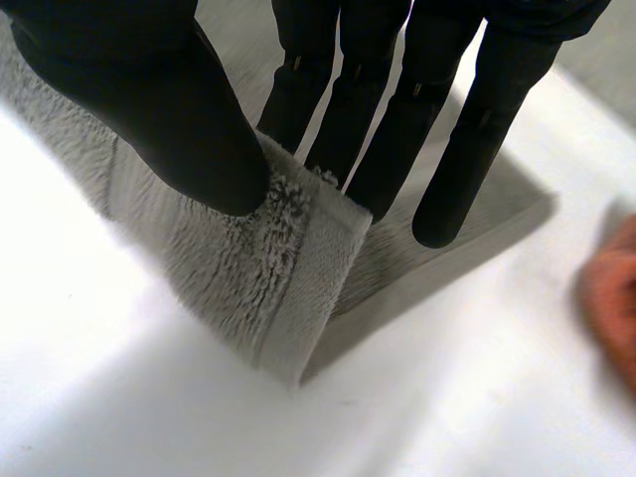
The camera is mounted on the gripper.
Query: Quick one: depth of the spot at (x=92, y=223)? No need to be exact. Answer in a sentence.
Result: In this image, the depth of the spot at (x=92, y=223) is roughly 19 centimetres.
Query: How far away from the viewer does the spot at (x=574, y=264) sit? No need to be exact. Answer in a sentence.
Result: The spot at (x=574, y=264) appears at a camera distance of 31 centimetres.
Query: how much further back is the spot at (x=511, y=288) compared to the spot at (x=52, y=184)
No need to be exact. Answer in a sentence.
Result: The spot at (x=511, y=288) is more remote from the camera than the spot at (x=52, y=184) by 8 centimetres.
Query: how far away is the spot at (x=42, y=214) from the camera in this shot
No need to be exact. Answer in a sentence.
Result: Seen from the camera, the spot at (x=42, y=214) lies at a depth of 18 centimetres.
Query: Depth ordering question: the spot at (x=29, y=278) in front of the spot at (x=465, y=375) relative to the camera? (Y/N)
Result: Y.
